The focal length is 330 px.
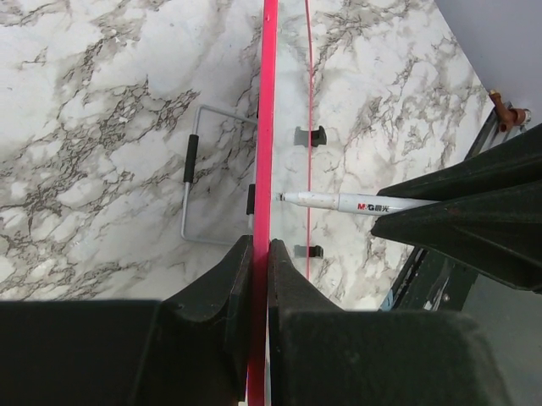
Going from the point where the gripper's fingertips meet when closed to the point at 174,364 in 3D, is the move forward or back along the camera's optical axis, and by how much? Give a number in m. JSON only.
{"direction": "back", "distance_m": 0.114}

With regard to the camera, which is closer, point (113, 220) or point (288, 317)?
point (288, 317)

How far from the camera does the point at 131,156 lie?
33.4 centimetres

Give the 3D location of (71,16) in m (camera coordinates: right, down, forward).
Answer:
(-0.199, -0.188, 0.323)

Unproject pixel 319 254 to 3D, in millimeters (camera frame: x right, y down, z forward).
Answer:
(58, 59, 414)

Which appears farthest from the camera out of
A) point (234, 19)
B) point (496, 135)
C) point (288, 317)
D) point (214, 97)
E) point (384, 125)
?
point (496, 135)

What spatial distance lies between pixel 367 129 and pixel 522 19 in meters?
0.42

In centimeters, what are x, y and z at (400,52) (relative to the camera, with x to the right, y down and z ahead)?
(22.5, -27.3, 57.9)

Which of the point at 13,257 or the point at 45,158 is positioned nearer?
the point at 13,257

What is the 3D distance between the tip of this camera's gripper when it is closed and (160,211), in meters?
0.22

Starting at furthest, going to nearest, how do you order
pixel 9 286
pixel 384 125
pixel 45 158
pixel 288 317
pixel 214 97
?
1. pixel 384 125
2. pixel 214 97
3. pixel 45 158
4. pixel 9 286
5. pixel 288 317

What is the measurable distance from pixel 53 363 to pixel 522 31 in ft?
2.84

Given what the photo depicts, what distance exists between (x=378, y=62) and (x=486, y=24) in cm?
30.8

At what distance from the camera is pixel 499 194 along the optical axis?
132mm

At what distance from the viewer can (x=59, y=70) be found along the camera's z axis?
1.022 feet

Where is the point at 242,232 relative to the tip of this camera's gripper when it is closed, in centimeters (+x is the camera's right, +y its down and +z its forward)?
(-2.9, 1.0, 23.4)

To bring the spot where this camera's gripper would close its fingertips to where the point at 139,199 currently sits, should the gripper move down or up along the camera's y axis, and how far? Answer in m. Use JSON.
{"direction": "up", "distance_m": 0.027}

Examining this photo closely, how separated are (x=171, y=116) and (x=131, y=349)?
0.36m

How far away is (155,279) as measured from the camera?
0.33 m

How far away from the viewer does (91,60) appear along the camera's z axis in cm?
32.7

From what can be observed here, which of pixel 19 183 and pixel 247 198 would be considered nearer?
pixel 19 183

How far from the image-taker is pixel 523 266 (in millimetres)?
154

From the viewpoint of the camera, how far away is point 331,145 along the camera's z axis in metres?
0.47

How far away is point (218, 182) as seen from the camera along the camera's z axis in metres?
0.38

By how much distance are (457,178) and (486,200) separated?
0.056ft

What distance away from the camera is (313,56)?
0.48m

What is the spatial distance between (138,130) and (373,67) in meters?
0.39
